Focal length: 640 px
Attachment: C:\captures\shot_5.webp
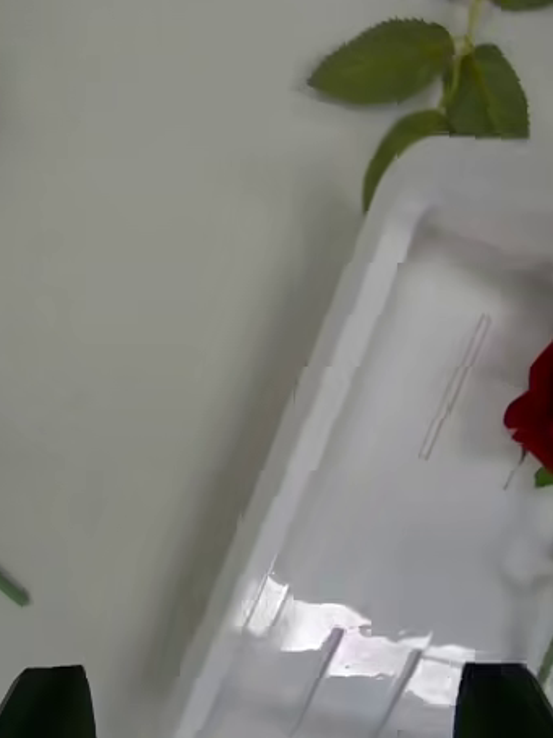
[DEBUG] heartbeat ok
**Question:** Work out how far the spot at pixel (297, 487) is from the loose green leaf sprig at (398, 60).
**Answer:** Roughly 188 mm.

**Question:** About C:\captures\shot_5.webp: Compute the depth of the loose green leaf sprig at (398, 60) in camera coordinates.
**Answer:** Roughly 269 mm.

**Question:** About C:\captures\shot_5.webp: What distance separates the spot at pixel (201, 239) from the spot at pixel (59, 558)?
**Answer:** Roughly 173 mm.

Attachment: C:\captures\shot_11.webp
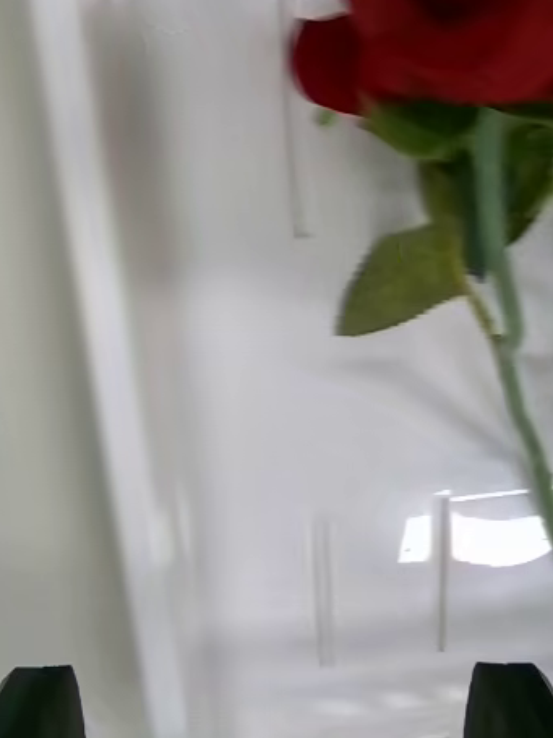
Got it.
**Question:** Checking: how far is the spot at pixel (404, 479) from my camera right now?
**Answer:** Roughly 252 mm.

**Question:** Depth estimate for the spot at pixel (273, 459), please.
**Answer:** Roughly 243 mm.

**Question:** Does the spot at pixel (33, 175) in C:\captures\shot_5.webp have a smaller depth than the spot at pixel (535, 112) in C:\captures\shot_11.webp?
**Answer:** No.

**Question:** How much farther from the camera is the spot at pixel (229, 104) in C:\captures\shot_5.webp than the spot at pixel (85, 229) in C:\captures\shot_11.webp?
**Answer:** 83 mm.

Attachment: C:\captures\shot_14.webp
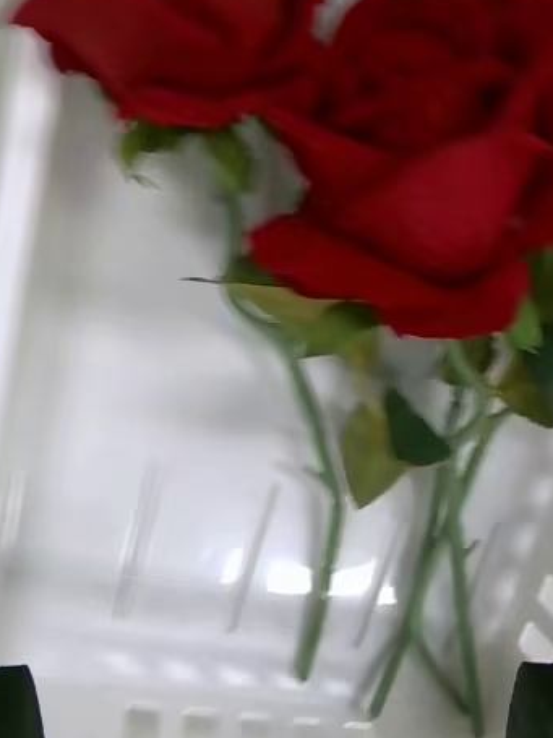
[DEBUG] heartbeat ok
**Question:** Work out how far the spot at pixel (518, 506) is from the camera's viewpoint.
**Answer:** Roughly 298 mm.

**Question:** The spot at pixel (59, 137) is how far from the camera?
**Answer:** Roughly 217 mm.

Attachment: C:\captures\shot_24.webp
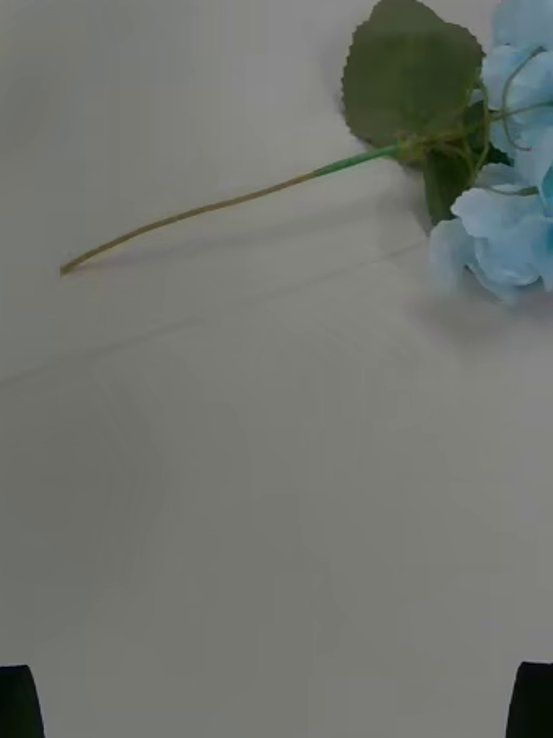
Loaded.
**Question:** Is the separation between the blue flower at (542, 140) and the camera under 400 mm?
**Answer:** Yes.

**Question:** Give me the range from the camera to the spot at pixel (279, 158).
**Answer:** Roughly 377 mm.

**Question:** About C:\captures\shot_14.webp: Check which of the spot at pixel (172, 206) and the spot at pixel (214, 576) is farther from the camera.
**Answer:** The spot at pixel (214, 576).

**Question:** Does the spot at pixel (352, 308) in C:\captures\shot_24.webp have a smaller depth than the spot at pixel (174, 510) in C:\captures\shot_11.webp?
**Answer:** No.

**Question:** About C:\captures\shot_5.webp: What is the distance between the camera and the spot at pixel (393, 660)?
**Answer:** Roughly 351 mm.

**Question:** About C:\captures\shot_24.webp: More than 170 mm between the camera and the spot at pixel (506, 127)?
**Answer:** Yes.

